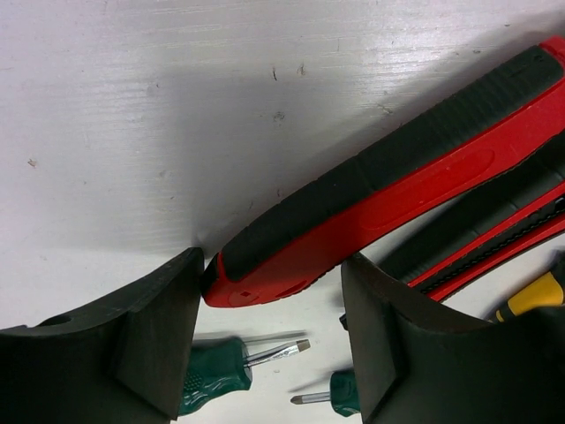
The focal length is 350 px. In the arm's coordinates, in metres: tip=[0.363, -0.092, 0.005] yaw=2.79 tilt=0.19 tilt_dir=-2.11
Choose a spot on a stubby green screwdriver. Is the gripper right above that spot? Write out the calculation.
Stubby green screwdriver: at (218, 371)
Where the gripper would land: (271, 255)
Offset right in the picture ≈ -0.030 m
Offset up in the picture ≈ -0.072 m
Picture right, in the arm's axes = (cos(yaw), sin(yaw)) = (cos(2.79), sin(2.79)) = (-0.939, 0.344)
Picture up, in the arm's axes = (-sin(yaw), cos(yaw)) = (-0.344, -0.939)
Move = offset right × picture right + offset up × picture up = -0.030 × (-0.939, 0.344) + (-0.072) × (-0.344, -0.939) = (0.053, 0.057) m
Target = tip + move = (0.363, -0.092) + (0.053, 0.057) = (0.416, -0.035) m
Distance to move = √(0.053² + 0.057²) = 0.078 m
Lined up (within 0.02 m)? 0.078 ≥ 0.02, so no
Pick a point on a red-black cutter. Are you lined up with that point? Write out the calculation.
Red-black cutter: at (481, 132)
Where the gripper would land: (271, 255)
Offset right in the picture ≈ 0.062 m
Offset up in the picture ≈ 0.064 m
Picture right, in the arm's axes = (cos(yaw), sin(yaw)) = (cos(2.79), sin(2.79)) = (-0.939, 0.344)
Picture up, in the arm's axes = (-sin(yaw), cos(yaw)) = (-0.344, -0.939)
Move = offset right × picture right + offset up × picture up = 0.062 × (-0.939, 0.344) + 0.064 × (-0.344, -0.939) = (-0.080, -0.039) m
Target = tip + move = (0.363, -0.092) + (-0.080, -0.039) = (0.283, -0.131) m
Distance to move = √((-0.080)² + (-0.039)²) = 0.089 m
Lined up (within 0.02 m)? 0.089 ≥ 0.02, so no
